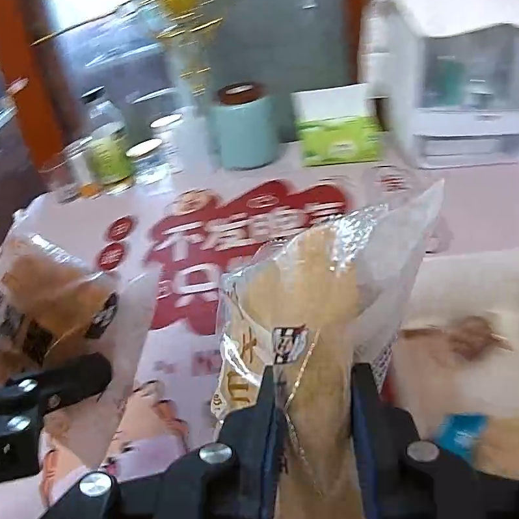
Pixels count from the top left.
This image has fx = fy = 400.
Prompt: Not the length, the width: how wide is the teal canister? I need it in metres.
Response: Something like 0.108 meters.

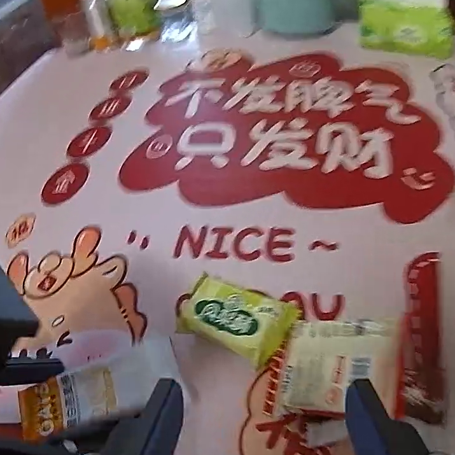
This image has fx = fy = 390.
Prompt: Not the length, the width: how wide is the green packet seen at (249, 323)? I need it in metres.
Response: Something like 0.040 meters.

